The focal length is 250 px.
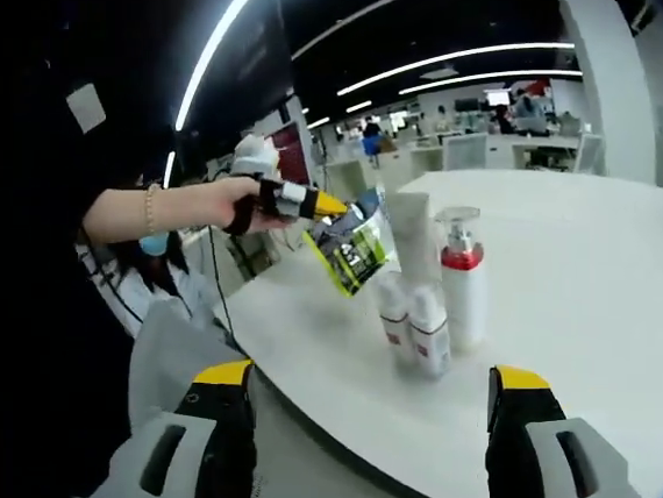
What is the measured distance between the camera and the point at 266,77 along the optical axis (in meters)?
0.58

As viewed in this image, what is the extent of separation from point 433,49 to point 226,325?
522.7 cm

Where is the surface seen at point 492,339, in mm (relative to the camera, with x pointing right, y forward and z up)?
(193, 237, -111)

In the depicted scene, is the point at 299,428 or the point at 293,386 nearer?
the point at 299,428

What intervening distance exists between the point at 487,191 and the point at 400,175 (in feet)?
7.25

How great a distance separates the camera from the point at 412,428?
18.4 cm

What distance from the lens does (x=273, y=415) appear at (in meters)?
0.26

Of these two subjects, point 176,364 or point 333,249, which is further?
point 333,249

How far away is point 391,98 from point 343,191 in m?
2.97

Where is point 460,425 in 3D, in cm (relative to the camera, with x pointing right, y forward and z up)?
(11.6, 16.5, -17.0)

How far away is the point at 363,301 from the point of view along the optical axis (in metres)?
0.40

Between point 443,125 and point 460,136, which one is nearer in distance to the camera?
point 460,136

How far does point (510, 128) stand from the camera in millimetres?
2631

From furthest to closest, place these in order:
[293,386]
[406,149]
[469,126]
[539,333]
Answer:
[469,126], [406,149], [293,386], [539,333]

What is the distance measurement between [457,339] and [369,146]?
318.6cm

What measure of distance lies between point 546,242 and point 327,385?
47.1 cm

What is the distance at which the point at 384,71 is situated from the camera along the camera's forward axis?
4.17 meters

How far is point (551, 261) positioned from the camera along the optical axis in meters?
0.30

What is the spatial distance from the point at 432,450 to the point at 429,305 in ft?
0.47

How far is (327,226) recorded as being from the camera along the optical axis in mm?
353

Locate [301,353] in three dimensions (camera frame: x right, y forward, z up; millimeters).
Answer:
(-47, 341, -154)

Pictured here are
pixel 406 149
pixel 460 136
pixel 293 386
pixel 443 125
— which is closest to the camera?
pixel 293 386

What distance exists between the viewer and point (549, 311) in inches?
8.78
